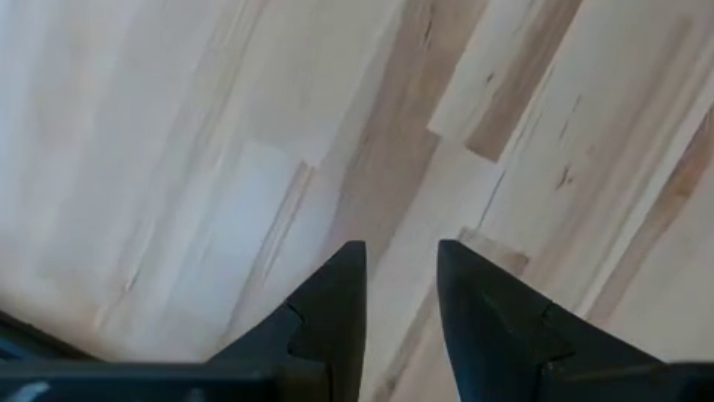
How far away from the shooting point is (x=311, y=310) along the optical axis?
7.2cm

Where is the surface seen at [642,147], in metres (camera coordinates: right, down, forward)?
(0.157, -0.030, 0.265)

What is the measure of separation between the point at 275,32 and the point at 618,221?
22.1 cm

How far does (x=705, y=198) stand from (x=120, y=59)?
0.34 m

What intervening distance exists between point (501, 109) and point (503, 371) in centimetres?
21.9

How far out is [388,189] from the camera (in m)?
0.28

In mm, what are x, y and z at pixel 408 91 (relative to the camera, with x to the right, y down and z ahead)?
(29, -61, 271)

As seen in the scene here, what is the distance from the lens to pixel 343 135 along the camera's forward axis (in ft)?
0.91

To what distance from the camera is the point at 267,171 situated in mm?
286

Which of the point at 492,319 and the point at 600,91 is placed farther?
the point at 600,91

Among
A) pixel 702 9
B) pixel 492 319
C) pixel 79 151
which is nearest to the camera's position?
pixel 492 319

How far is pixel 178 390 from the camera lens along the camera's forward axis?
3.6 centimetres

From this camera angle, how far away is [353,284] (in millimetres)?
83

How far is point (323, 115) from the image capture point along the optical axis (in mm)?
278

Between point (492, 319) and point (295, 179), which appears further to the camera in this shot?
point (295, 179)

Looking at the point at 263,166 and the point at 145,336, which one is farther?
the point at 145,336

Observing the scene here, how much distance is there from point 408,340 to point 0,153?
10.80 inches

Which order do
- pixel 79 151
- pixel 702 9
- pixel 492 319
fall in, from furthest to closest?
1. pixel 79 151
2. pixel 702 9
3. pixel 492 319

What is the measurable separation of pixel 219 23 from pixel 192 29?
0.054ft

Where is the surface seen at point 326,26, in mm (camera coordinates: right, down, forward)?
(-17, -97, 268)

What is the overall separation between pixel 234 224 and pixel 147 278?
0.07 meters

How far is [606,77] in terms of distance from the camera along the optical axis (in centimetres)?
26.0

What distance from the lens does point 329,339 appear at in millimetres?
65
